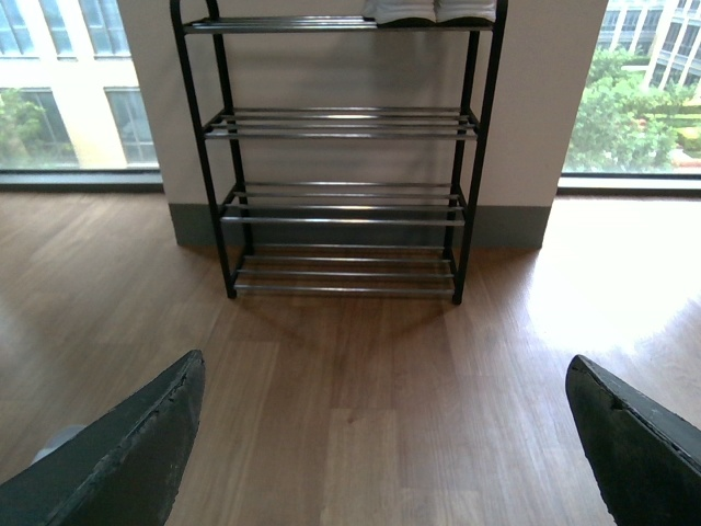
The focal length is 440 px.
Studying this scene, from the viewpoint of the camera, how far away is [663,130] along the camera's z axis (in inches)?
53.98

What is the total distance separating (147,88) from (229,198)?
1.026 ft

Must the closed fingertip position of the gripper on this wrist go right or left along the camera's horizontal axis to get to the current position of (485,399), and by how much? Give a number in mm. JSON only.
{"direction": "right", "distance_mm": 214}

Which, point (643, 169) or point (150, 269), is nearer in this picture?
point (150, 269)

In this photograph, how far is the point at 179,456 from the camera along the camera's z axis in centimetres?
8.5

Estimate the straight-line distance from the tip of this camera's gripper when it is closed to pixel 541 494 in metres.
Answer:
0.611

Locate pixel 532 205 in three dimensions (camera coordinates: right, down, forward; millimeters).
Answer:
(456, -157, 1089)

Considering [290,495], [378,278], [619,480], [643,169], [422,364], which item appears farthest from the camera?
[643,169]

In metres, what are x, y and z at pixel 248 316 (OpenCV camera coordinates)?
(-0.212, 0.099, 0.902)

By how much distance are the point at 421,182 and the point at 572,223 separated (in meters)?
0.480

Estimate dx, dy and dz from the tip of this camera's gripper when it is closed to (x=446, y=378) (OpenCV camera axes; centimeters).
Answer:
(15.8, 16.9, 65.5)

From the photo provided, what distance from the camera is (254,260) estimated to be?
3.574ft

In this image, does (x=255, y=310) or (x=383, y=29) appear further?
(x=255, y=310)

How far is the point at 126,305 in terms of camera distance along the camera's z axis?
0.935 meters

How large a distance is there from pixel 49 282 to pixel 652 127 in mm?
1762

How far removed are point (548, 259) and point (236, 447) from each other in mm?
840

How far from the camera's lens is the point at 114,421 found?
0.238 ft

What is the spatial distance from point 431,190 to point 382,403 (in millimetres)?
595

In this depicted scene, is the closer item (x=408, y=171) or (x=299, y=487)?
(x=299, y=487)

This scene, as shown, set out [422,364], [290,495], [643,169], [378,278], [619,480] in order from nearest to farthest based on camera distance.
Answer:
[619,480], [290,495], [422,364], [378,278], [643,169]

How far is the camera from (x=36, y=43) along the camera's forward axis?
135.4 cm

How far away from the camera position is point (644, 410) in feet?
0.255

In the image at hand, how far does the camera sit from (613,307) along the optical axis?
2.993 ft

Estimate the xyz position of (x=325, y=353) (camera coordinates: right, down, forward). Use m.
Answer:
(-0.046, 0.158, 0.808)

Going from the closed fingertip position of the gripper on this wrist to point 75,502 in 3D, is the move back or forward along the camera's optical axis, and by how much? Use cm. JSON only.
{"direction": "back", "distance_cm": 4.3}

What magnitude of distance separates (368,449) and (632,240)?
0.950 metres

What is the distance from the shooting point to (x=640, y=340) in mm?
827
